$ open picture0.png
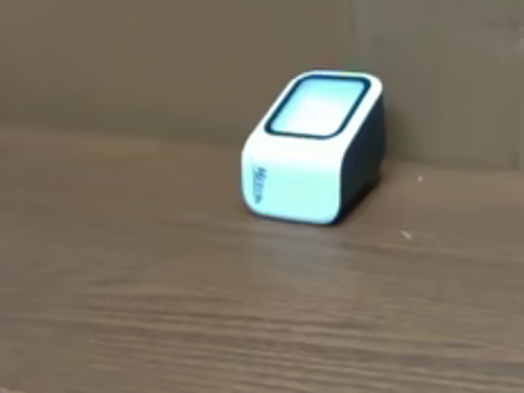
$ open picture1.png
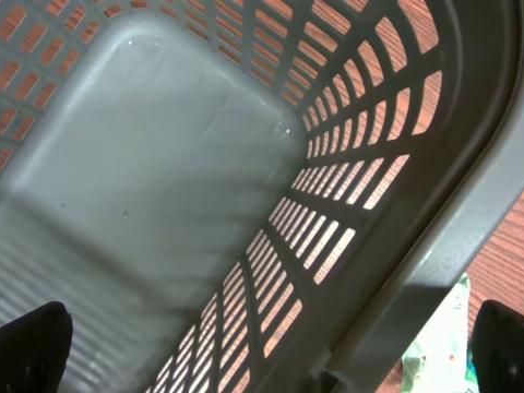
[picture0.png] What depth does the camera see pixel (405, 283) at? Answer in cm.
47.3
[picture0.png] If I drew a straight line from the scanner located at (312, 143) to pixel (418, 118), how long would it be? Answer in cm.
13.5
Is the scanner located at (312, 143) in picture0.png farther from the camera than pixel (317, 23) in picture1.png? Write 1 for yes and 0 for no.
1
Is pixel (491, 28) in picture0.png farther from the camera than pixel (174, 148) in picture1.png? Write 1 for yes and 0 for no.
1
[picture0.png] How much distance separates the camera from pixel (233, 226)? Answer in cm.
59.0
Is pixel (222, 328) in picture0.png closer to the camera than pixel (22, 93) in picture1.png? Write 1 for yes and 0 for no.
0
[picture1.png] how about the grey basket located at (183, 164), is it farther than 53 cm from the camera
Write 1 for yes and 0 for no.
0
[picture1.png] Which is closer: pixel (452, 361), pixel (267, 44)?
pixel (267, 44)
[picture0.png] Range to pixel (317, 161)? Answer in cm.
55.1
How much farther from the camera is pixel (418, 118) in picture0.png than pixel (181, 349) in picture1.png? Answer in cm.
32.7
